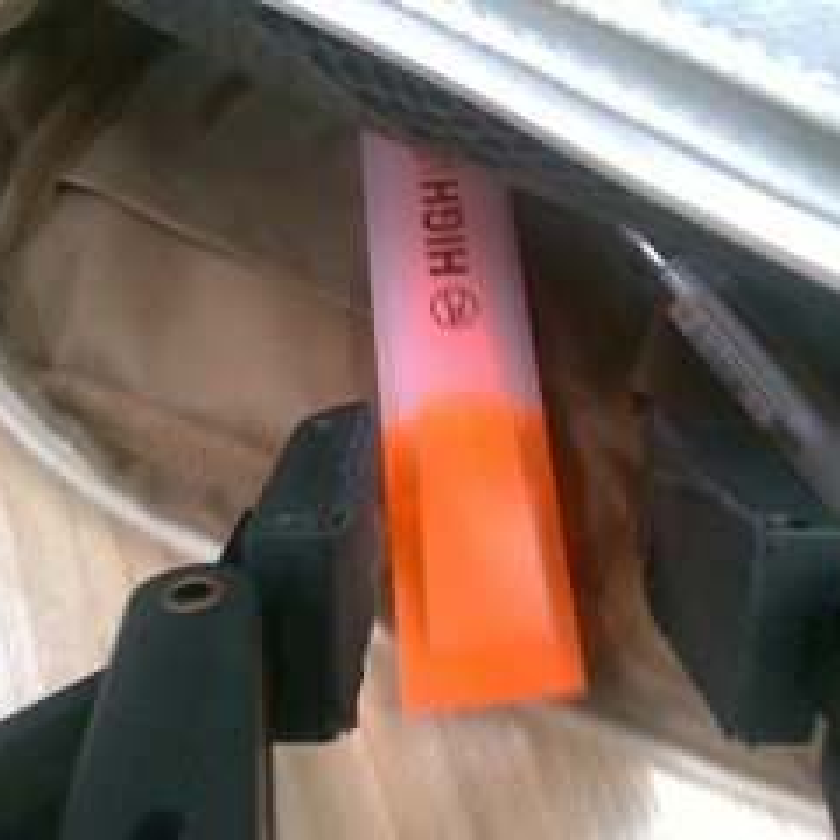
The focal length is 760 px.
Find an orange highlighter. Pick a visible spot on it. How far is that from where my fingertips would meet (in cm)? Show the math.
Where the fingertips would meet: at (503, 463), depth ≈ 11.2 cm
Orange highlighter: at (484, 589), depth ≈ 8.5 cm
Ahead = object depth - fingertip depth = 8.5 - 11.2 = -2.7 cm
Right of the fingertips ≈ -0.4 cm
Down from the fingertips ≈ 1.3 cm
Straight-line distance = sqrt(ahead^2 + right^2 + down^2) = sqrt((-2.7)^2 + (-0.4)^2 + 1.3^2) = 3.0 cm
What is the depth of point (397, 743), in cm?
11.4
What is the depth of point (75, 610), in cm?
11.9
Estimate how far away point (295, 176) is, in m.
0.14
